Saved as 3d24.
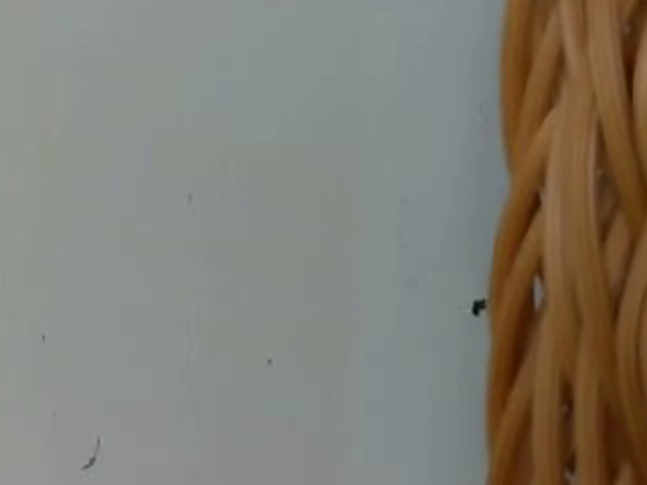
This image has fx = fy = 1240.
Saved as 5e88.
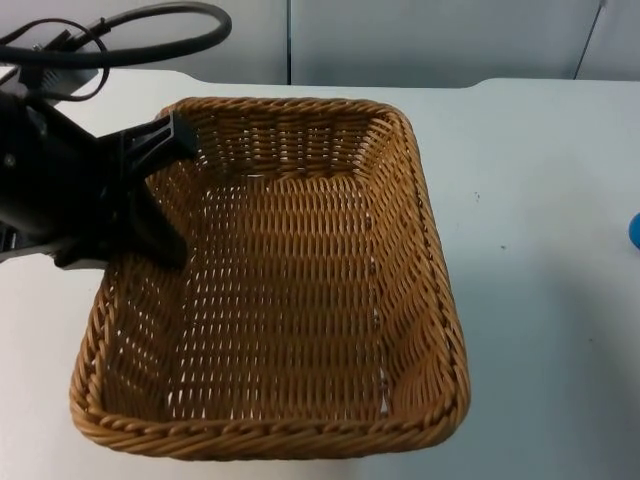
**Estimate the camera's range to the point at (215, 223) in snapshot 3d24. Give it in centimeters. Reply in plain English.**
Estimated at 23.1 centimeters.

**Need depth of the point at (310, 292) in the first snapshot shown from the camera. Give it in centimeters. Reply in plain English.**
24.5 centimeters or so.

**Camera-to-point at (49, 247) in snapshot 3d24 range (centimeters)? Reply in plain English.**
I'd estimate 21.1 centimeters.

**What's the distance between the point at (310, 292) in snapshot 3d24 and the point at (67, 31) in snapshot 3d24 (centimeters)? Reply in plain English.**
My estimate is 7.1 centimeters.

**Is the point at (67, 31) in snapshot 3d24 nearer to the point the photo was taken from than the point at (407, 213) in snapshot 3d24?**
Yes.

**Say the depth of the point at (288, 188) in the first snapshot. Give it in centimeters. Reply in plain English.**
Its depth is about 24.0 centimeters.

